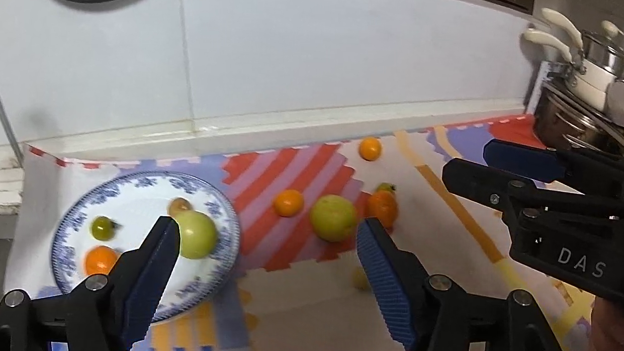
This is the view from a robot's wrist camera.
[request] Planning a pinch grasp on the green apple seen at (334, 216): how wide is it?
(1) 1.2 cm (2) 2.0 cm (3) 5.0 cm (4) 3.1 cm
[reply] (3) 5.0 cm
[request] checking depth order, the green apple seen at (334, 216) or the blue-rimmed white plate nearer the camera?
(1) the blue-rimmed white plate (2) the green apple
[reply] (2) the green apple
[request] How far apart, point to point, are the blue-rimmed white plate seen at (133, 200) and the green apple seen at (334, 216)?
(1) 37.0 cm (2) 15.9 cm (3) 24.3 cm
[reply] (3) 24.3 cm
